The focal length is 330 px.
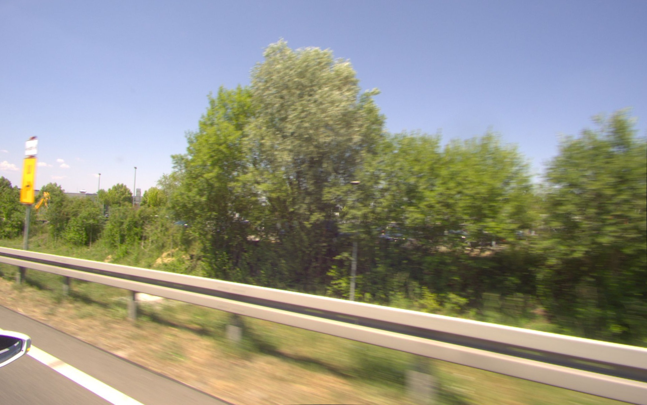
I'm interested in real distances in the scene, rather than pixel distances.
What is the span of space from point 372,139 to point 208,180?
7.89m

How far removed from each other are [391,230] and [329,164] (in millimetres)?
3571

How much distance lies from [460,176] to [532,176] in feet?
8.81

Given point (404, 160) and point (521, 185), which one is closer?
point (521, 185)

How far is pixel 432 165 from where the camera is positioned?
41.1ft

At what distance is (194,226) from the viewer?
65.5 feet

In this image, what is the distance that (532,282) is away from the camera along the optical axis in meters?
12.7

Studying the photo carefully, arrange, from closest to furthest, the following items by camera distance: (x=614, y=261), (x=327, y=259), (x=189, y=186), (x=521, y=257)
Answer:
(x=614, y=261) < (x=521, y=257) < (x=189, y=186) < (x=327, y=259)

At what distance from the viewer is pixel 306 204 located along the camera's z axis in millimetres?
14106

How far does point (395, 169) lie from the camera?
39.6ft

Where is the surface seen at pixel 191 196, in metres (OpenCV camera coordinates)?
(-6.45, -0.58, 16.17)

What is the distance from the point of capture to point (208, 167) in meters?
16.1

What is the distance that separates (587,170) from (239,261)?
15.5m

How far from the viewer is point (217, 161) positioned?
13534 mm

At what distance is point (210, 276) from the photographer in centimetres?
1869

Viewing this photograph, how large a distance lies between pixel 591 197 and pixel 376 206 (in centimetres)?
661

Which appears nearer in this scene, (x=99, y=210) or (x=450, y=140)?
(x=450, y=140)

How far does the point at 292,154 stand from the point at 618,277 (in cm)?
1161

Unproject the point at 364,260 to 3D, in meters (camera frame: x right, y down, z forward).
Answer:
(1.78, 2.16, 14.52)

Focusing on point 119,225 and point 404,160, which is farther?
point 119,225

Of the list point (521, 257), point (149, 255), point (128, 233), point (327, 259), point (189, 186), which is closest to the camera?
point (521, 257)

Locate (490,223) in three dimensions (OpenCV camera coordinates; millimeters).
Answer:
(5352, 456, 10652)

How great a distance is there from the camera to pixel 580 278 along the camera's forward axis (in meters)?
12.1
